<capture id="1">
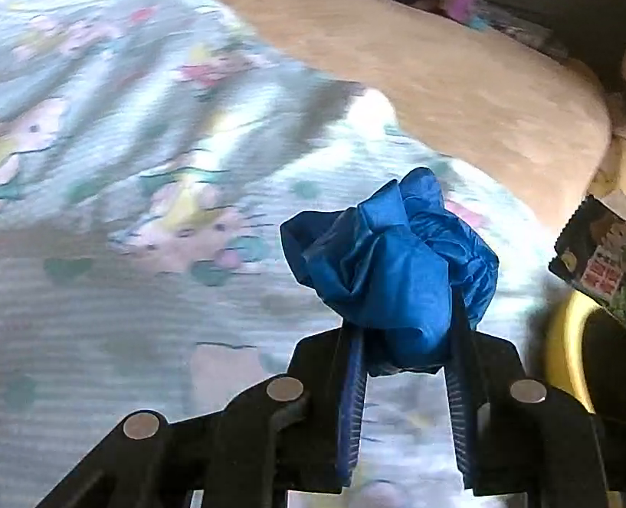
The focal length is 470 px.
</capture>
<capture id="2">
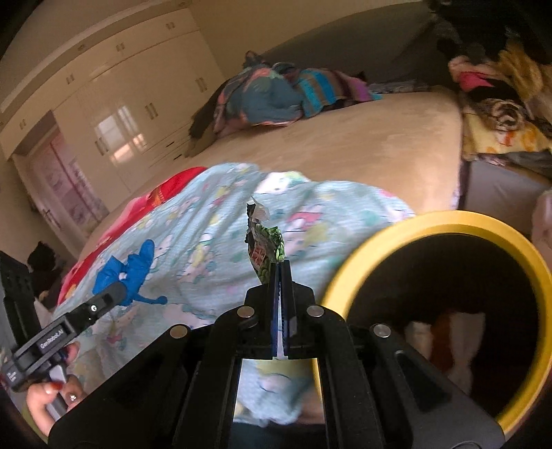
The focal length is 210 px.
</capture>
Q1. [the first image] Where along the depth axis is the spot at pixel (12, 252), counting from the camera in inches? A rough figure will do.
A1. around 9 inches

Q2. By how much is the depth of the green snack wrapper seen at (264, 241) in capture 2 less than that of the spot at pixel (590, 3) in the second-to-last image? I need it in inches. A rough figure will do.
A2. 39 inches

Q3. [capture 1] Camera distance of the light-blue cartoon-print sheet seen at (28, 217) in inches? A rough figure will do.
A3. around 10 inches

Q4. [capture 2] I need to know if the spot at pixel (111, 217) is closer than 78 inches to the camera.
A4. yes

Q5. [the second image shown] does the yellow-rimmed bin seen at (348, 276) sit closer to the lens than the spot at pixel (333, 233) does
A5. yes

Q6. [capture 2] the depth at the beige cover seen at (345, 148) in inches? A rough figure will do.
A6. around 20 inches

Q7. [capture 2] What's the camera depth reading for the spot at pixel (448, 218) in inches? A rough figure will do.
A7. around 7 inches

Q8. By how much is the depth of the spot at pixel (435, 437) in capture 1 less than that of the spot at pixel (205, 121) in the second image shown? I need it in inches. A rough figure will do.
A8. 48 inches

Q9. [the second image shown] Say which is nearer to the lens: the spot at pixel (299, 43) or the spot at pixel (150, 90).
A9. the spot at pixel (299, 43)

